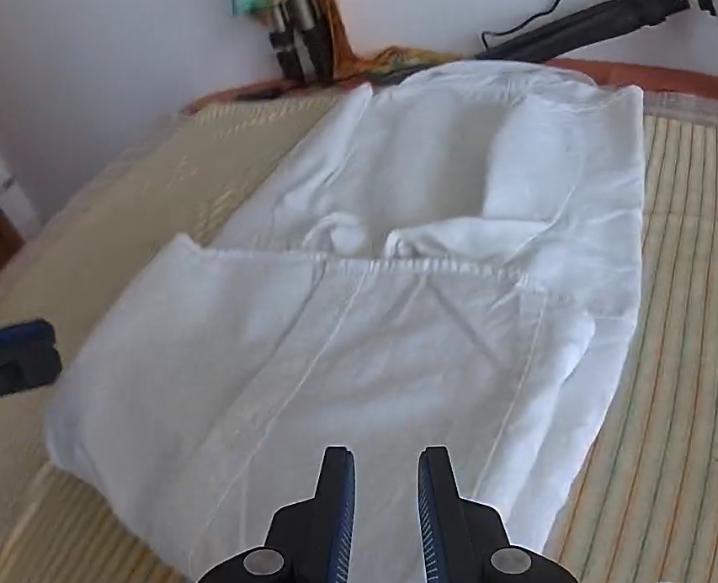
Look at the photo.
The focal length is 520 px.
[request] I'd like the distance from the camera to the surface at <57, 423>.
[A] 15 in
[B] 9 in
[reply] B
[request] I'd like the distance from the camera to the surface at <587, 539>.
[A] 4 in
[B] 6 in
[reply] B
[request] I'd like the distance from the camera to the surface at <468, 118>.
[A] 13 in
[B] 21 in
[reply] A
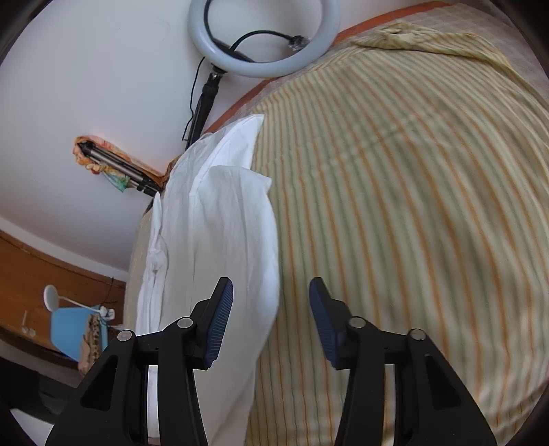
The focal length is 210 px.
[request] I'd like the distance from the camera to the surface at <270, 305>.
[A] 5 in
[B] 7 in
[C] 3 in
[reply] A
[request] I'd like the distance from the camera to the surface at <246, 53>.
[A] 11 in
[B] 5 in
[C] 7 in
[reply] A
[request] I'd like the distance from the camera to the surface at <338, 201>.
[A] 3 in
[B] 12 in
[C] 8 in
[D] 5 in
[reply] D
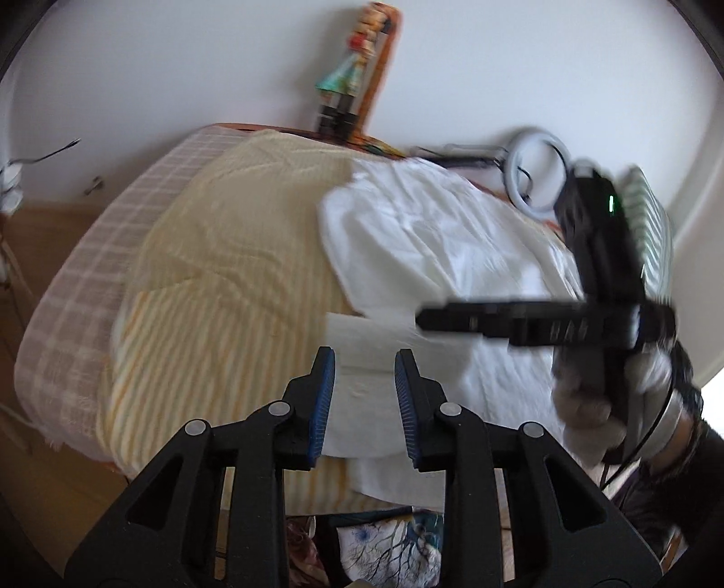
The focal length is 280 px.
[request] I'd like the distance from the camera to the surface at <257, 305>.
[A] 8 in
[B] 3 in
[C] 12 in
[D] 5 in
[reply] A
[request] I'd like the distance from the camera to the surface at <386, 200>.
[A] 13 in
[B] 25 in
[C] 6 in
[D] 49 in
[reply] A
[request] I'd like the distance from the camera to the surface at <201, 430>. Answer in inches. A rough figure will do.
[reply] 2 in
